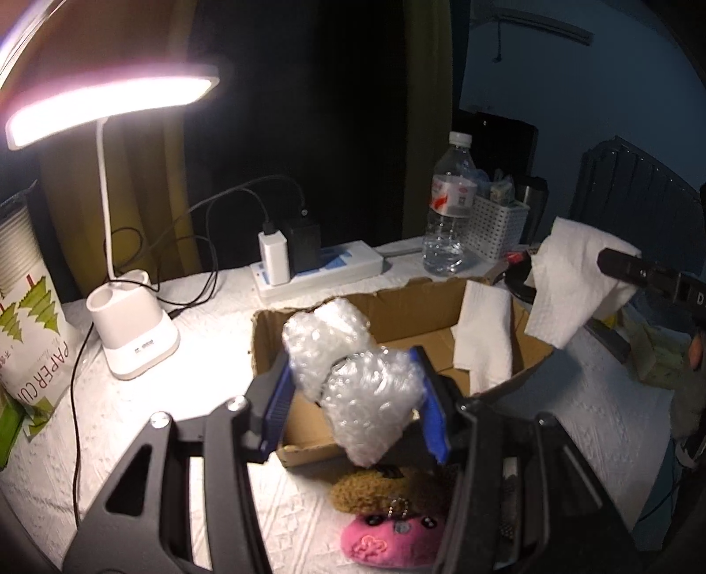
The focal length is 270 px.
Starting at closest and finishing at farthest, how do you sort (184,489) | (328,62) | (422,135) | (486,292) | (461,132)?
(184,489)
(486,292)
(328,62)
(422,135)
(461,132)

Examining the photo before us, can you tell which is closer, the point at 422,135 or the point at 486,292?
the point at 486,292

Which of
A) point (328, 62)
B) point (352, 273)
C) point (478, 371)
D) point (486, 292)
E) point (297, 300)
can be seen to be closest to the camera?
point (478, 371)

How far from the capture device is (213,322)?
0.302 metres

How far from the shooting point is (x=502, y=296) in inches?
10.14

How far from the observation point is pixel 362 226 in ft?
3.390

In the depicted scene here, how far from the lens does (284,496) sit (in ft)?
0.501

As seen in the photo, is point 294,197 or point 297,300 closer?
point 297,300

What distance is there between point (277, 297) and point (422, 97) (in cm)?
85.7

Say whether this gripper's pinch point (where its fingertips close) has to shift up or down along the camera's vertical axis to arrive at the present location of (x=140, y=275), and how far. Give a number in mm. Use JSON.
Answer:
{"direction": "up", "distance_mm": 47}

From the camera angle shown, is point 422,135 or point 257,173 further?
point 422,135

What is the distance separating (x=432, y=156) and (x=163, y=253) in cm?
93.1

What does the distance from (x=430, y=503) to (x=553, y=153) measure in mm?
2210

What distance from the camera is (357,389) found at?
9.4 cm

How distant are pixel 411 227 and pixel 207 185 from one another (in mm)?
765

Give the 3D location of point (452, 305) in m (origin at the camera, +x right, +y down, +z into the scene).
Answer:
(0.119, 0.024, 0.298)

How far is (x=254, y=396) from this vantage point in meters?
0.084

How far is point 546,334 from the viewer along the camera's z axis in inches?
6.46

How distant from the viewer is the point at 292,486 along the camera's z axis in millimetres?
160

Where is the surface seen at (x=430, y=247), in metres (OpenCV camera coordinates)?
(0.125, -0.060, 0.407)

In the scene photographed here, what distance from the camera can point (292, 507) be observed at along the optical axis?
14.6 centimetres

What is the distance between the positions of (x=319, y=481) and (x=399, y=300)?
18.5cm

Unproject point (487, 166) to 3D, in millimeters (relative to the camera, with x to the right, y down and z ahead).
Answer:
(918, -793, 1519)

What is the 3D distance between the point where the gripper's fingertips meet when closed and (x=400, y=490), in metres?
0.099

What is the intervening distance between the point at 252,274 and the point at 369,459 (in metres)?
0.317

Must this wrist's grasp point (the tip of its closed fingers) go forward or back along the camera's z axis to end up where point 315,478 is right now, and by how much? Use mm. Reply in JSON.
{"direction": "forward", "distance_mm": 38}

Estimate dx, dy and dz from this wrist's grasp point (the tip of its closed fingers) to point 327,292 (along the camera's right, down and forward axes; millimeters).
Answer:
(-30, -25, 232)
